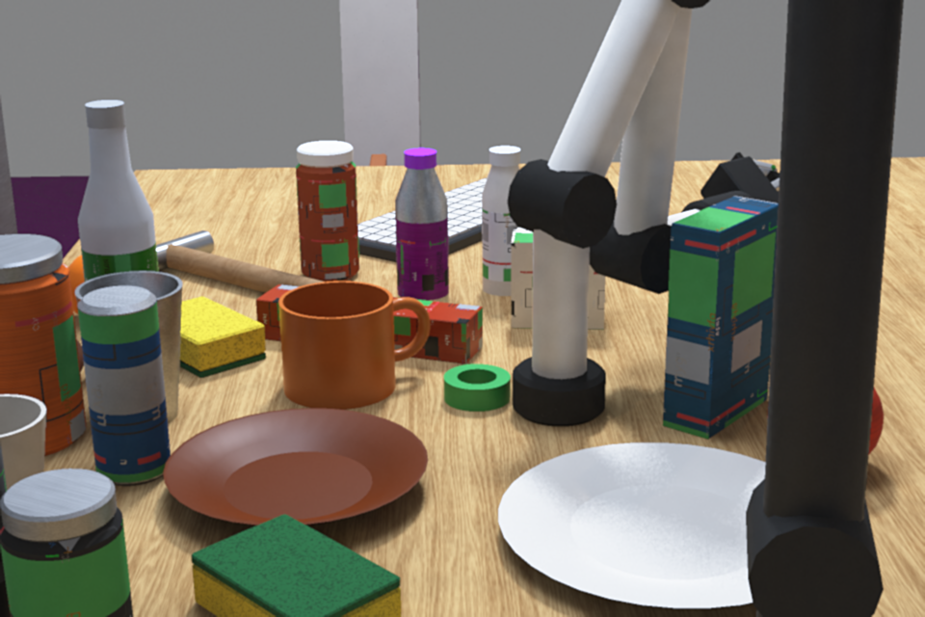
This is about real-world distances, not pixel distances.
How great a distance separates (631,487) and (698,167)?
95.0 cm

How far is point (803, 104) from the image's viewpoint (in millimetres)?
539

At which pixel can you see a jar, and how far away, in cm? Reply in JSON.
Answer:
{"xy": [328, 211], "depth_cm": 134.8}

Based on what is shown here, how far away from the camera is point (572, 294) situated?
1.025 metres

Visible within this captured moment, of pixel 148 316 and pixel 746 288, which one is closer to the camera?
pixel 148 316

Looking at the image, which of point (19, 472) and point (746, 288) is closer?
point (19, 472)

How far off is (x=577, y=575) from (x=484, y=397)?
27.4cm

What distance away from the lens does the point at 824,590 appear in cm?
59.2

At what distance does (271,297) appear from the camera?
1.223 meters

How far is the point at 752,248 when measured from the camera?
1.013m

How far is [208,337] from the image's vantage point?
3.753 feet

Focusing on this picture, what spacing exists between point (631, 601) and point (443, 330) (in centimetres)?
42.2

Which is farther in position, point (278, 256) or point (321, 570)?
point (278, 256)

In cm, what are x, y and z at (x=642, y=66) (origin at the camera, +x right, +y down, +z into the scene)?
(13.3, -17.9, 100.8)

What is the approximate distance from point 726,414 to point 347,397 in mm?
296

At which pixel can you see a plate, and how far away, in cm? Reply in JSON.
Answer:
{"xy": [638, 523], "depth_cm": 89.5}

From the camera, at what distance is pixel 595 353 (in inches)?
46.87

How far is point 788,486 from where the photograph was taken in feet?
1.946

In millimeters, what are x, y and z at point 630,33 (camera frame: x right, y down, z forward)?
(124, -203, 1005)
